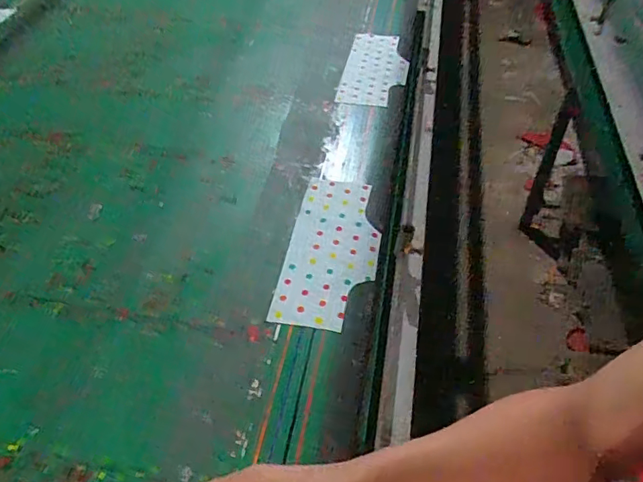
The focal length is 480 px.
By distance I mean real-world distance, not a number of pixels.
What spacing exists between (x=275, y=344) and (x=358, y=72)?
2.029 feet

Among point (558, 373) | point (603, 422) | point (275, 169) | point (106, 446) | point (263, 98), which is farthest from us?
point (263, 98)

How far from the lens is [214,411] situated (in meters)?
0.58

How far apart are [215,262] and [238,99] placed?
0.43m

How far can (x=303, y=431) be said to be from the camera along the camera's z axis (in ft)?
1.85

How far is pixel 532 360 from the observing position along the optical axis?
2.057 ft

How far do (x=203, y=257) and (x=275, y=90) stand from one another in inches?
19.13

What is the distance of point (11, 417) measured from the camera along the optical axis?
1.945 feet

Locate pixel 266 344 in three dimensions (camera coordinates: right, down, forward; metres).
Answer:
(-0.073, 0.135, 0.635)

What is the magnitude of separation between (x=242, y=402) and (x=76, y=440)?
196 mm

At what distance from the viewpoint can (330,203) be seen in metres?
0.79

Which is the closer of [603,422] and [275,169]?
[603,422]

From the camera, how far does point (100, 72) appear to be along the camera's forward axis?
135.1 centimetres

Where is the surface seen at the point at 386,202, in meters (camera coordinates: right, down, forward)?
(0.107, -0.064, 0.795)

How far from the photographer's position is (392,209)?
0.78 metres

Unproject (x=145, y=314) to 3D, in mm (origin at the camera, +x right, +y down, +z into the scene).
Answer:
(-244, 102, 669)

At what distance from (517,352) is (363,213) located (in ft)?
0.99

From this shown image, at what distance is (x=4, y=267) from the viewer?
2.443 ft

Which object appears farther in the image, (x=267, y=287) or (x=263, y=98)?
(x=263, y=98)

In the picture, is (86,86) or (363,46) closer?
(363,46)

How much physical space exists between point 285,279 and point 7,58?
112.2cm

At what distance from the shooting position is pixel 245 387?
599 mm

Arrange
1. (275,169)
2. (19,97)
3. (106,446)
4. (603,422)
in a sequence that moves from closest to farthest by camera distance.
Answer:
(603,422) < (106,446) < (275,169) < (19,97)
